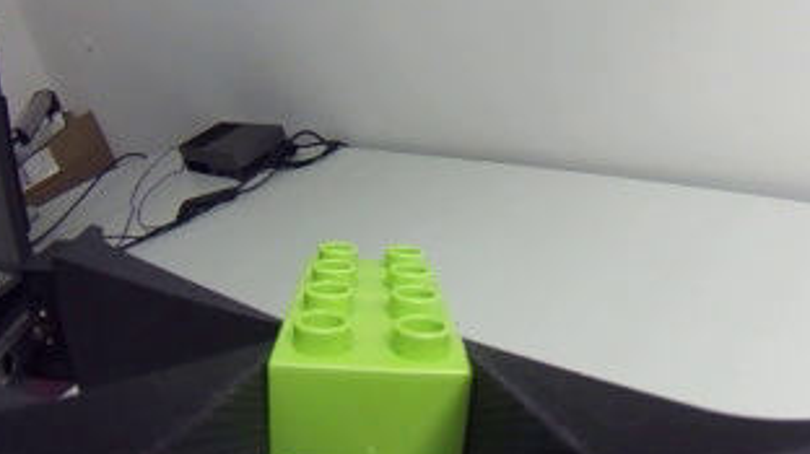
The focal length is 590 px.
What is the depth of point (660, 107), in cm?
58.7
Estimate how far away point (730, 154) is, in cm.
55.0
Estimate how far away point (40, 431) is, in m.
0.043
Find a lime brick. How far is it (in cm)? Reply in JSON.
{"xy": [375, 372], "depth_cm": 8.4}
